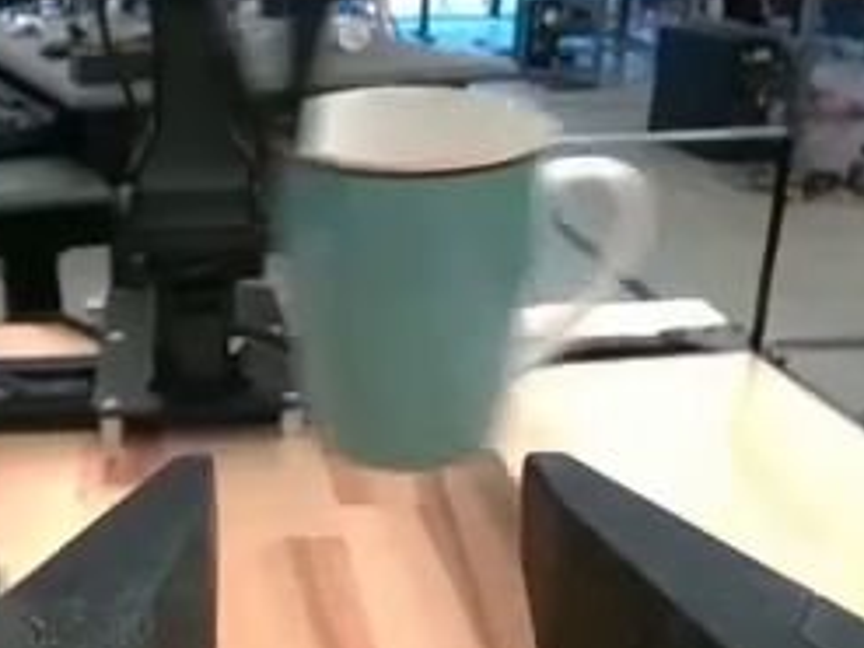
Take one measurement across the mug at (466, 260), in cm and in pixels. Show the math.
Physical size ≈ 12.1 cm
Edges: (466, 92), (466, 450)
Size in pixels = 450 − 92 = 358 px
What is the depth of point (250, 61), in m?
0.370
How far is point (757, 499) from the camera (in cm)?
53.0
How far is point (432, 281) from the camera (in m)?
0.360
